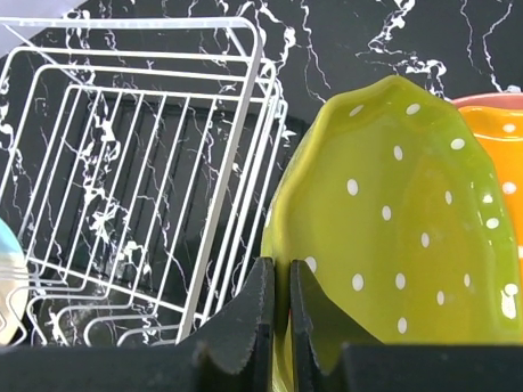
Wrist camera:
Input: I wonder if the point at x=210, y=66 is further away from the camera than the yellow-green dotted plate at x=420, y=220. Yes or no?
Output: yes
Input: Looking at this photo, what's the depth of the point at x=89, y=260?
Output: 0.466 meters, roughly.
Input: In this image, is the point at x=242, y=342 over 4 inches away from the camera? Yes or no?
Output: no
